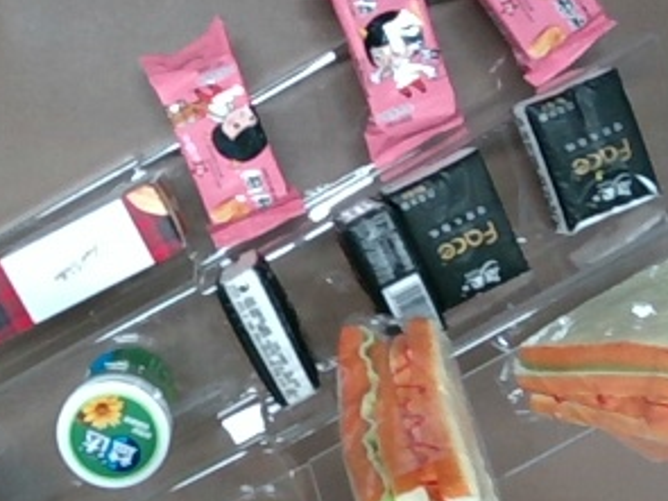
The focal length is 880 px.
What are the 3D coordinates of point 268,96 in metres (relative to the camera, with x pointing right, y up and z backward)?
(-0.043, 0.098, -0.564)

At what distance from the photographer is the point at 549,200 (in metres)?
0.487

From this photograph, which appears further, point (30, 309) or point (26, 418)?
point (26, 418)

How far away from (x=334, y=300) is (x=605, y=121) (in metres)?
0.172

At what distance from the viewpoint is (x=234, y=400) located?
0.550 meters

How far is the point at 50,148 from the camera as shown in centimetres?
55.5

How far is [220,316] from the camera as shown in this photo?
0.525m

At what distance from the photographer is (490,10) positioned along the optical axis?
533 millimetres

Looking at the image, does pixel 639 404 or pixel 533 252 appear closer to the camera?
pixel 639 404

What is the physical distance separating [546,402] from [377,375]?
0.095 m

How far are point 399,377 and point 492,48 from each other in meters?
0.267

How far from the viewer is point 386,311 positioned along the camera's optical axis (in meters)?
0.448

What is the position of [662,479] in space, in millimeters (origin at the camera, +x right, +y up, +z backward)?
(229, -161, -631)

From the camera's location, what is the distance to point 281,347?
441 mm

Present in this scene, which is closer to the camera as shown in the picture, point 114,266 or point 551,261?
point 114,266

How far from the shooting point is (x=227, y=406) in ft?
1.800

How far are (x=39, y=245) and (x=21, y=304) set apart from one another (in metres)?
0.034
